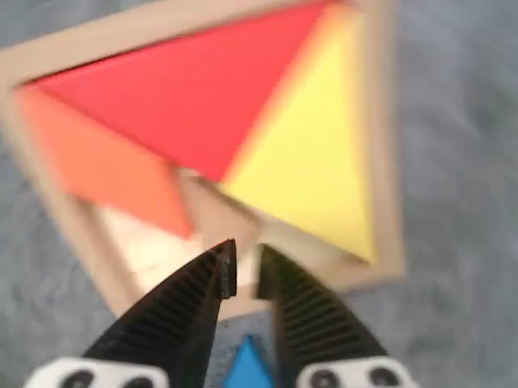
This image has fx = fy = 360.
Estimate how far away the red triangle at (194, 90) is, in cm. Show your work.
Physical size: about 4.6 cm
Endpoints: (180, 38), (220, 179)
Size in the image = sqrt((220 - 180)^2 + (179 - 38)^2) = 147 px
Depth = focal length * physical size / size in the image = 360 * 4.6 / 147 = 11.3 cm
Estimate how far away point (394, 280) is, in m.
0.16
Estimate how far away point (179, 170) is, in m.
0.13
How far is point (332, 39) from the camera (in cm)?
11.0
